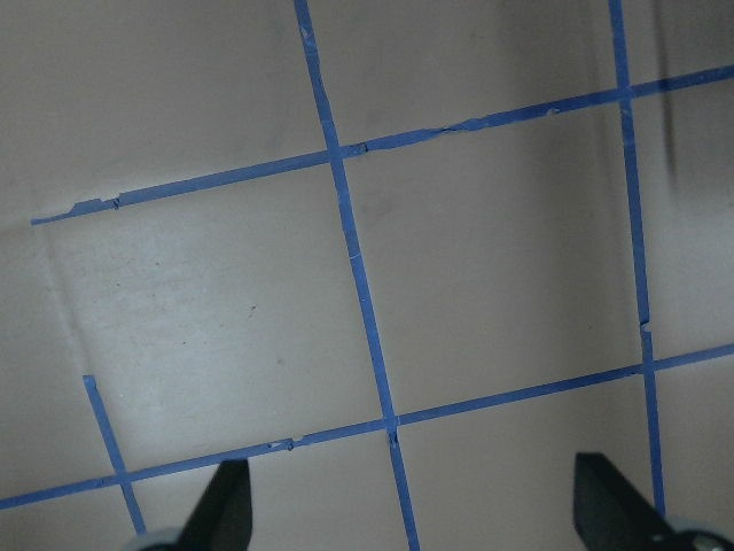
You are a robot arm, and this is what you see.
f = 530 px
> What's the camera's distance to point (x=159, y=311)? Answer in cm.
I'd estimate 44.7 centimetres.
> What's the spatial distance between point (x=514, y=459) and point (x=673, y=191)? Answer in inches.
I get 10.9 inches.
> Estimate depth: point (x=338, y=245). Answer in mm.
442 millimetres or so.
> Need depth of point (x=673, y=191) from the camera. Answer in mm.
Around 447 millimetres.
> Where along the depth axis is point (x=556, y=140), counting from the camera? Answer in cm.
Maybe 43.3 centimetres.
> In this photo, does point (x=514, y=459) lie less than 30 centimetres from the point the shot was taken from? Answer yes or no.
No
